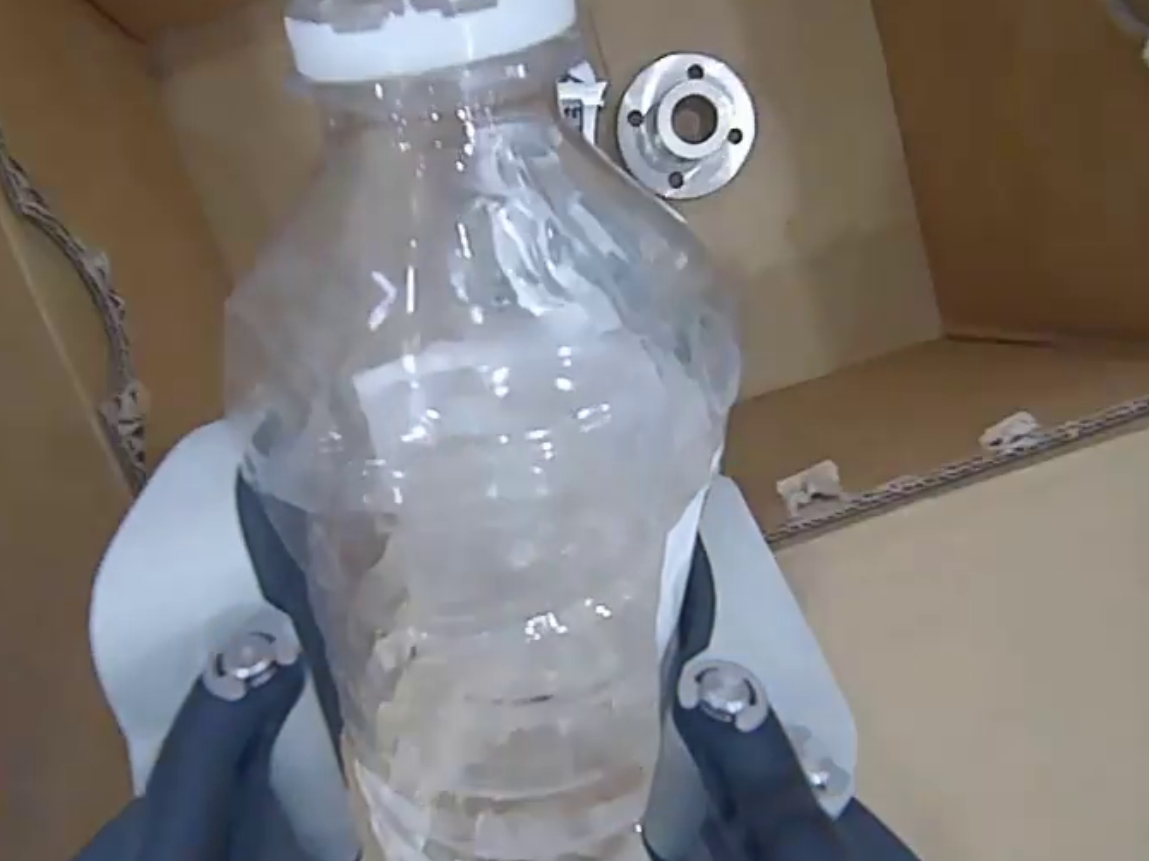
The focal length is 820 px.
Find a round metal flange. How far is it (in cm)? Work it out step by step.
Pixel: (697, 127)
Opposite edges: (634, 74), (735, 175)
Size in the image = sqrt((735 - 634)^2 + (175 - 74)^2) = 143 px
Real size: about 5.8 cm
Depth = focal length * real size / size in the image = 820 * 5.8 / 143 = 33.3 cm
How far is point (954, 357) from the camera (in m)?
0.322
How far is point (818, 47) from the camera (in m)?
0.336
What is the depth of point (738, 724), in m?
0.091
